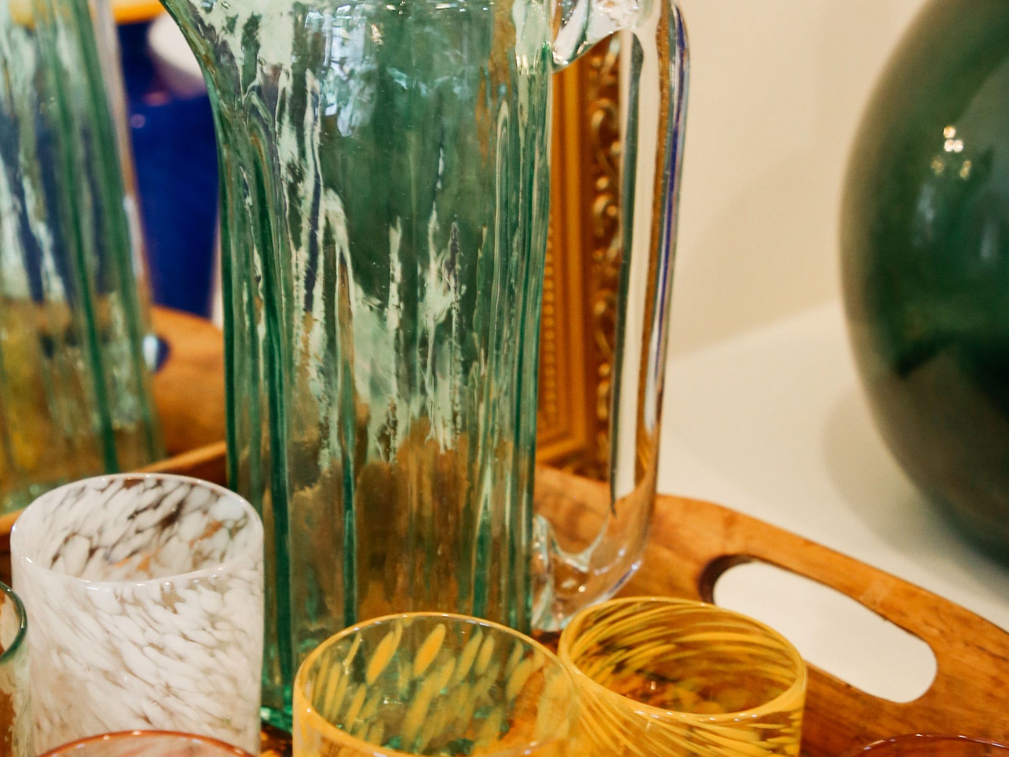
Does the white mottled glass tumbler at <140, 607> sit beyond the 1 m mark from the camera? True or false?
false
